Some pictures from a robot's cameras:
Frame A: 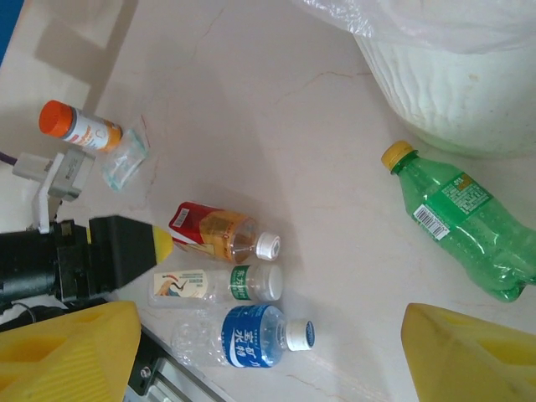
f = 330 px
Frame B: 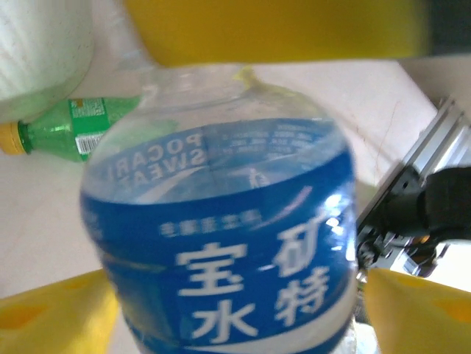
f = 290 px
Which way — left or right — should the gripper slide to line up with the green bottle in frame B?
Left.
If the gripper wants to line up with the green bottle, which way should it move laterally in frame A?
Right.
